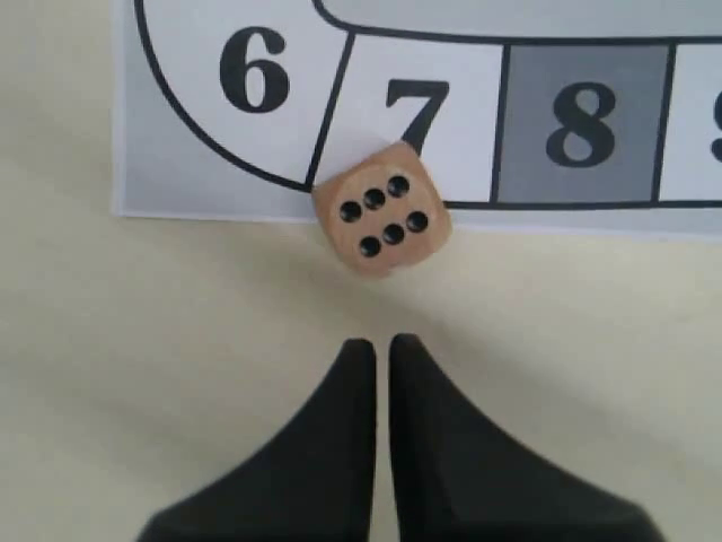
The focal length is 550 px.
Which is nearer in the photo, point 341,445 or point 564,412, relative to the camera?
point 341,445

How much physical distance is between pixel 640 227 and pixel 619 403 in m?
0.055

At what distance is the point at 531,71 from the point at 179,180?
0.105 metres

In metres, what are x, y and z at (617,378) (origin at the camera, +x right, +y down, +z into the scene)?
(0.079, 0.040, 0.172)

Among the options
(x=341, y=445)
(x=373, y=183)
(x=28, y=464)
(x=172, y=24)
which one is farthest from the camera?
(x=28, y=464)

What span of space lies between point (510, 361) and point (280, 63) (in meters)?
0.111

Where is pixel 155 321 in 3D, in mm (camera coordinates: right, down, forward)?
(-62, 22, 170)

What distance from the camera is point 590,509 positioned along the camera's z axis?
0.055 metres

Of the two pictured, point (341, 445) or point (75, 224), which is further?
point (75, 224)

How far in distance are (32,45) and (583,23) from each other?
153 millimetres

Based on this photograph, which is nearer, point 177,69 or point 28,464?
point 177,69

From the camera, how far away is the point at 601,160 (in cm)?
16.1

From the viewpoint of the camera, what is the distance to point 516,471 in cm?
6.6

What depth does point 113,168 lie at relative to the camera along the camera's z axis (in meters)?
0.162

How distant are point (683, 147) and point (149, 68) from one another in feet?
0.501

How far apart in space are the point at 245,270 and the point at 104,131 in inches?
2.21

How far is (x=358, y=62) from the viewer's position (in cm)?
15.7

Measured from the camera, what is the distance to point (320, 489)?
0.062m

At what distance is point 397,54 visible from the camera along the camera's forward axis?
0.156m

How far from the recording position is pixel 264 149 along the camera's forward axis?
0.528 feet

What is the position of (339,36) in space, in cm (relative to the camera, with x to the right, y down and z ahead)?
(-0.6, -5.9, 15.6)

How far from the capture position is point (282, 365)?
0.564ft

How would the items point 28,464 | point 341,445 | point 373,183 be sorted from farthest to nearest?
1. point 28,464
2. point 373,183
3. point 341,445
